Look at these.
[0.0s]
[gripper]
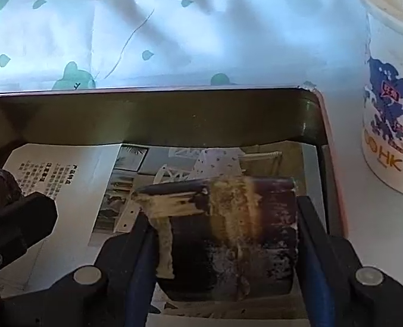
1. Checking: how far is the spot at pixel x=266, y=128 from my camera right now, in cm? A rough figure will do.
19 cm.
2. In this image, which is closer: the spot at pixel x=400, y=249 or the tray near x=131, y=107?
The spot at pixel x=400, y=249.
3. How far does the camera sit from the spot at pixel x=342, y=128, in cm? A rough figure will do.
21 cm.
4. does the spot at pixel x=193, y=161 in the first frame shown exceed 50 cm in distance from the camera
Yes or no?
No.
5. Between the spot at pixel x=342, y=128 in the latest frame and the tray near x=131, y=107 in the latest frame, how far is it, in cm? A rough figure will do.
12 cm.
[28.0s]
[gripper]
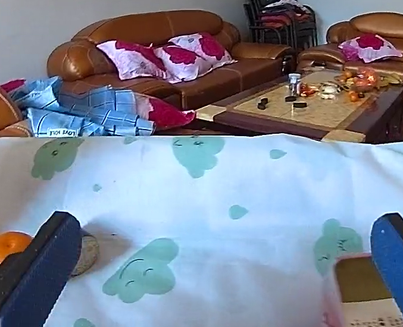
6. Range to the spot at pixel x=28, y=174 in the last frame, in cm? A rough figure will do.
31 cm.
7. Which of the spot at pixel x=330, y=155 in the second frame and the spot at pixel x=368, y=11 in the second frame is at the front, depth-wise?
The spot at pixel x=330, y=155 in the second frame.
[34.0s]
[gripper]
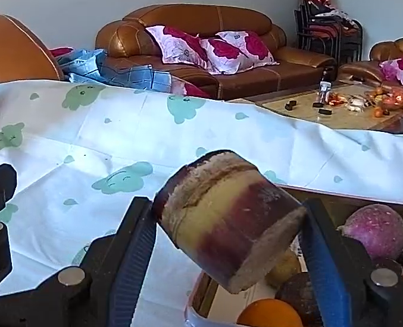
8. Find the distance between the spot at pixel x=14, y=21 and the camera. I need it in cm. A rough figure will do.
132 cm.
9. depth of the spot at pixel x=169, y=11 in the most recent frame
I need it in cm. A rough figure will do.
277 cm.
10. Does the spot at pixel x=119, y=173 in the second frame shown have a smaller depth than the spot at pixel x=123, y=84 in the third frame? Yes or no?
Yes.
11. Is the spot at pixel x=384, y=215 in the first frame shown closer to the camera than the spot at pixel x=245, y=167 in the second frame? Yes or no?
Yes.
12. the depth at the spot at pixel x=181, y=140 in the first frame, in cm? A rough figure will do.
21 cm.
